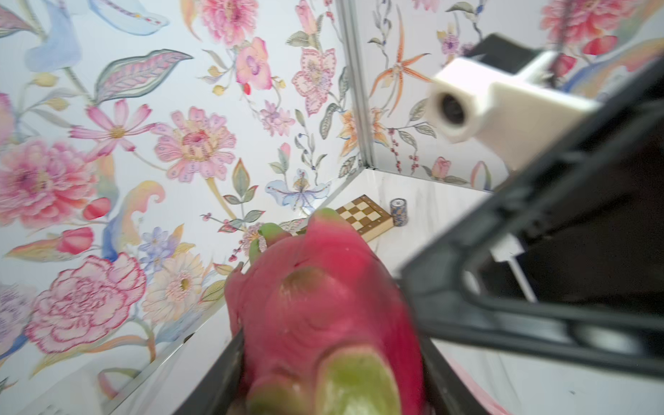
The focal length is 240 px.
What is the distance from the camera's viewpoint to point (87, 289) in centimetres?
39.5

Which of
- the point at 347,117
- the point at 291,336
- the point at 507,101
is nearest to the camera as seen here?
the point at 291,336

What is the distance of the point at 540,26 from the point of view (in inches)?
17.23

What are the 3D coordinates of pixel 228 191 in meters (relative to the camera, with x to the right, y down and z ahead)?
(-0.234, -0.034, 0.544)

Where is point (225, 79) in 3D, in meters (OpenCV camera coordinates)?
(-0.216, -0.243, 0.479)

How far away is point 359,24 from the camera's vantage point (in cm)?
64.5

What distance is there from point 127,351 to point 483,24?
921 mm

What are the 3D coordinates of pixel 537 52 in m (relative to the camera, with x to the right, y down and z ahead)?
(0.094, -0.066, 0.108)

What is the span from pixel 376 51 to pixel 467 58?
25.01 inches

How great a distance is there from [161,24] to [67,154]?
23.8 cm

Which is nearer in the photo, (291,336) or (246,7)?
(291,336)

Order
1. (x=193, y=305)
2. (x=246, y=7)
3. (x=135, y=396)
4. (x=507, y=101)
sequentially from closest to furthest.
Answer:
(x=507, y=101), (x=135, y=396), (x=246, y=7), (x=193, y=305)

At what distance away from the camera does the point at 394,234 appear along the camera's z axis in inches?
22.18

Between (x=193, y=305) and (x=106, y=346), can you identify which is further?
(x=193, y=305)

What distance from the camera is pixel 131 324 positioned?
45.1cm

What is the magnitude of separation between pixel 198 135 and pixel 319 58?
369 millimetres

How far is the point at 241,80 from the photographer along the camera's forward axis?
1.647 feet

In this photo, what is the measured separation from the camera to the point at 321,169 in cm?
74.8

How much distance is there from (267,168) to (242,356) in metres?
0.566

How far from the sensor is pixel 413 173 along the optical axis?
2.618 ft

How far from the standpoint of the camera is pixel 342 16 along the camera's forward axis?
2.087ft

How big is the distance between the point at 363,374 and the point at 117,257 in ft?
1.716
